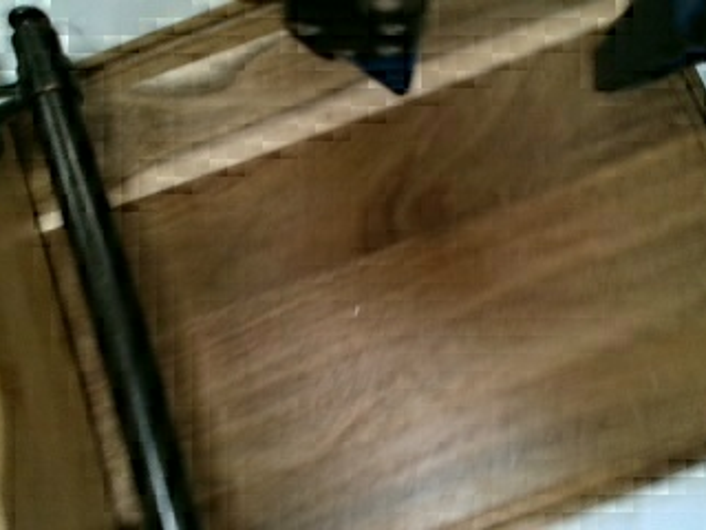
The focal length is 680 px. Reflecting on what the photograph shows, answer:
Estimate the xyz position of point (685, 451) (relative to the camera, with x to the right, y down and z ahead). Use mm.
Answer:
(159, 89, 324)

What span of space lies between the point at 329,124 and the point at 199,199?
0.082m

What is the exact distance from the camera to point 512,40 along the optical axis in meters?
0.374

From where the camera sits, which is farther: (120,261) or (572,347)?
(572,347)

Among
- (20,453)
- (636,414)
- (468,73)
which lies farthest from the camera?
(468,73)

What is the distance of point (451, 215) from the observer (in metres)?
0.357

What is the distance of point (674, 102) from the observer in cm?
35.9

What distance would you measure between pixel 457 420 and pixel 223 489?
0.120m

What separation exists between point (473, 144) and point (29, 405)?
0.247 m

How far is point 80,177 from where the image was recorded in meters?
0.303

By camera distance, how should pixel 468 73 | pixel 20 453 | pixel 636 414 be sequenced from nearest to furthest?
pixel 20 453
pixel 636 414
pixel 468 73

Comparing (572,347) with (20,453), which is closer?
(20,453)

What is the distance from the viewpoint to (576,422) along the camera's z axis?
331 millimetres

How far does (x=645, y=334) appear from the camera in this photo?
33.6 cm

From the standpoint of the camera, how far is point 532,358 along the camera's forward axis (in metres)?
0.339

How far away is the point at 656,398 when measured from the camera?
0.330m

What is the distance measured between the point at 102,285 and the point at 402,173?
6.37 inches

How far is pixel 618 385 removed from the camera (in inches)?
13.09

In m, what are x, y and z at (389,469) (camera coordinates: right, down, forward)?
(0.018, 0.100, 0.334)

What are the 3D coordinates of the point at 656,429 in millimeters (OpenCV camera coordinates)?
(146, 79, 327)

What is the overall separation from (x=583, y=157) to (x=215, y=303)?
209 millimetres

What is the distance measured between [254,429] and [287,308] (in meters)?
0.063

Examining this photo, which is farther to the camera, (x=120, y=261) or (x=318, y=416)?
(x=318, y=416)
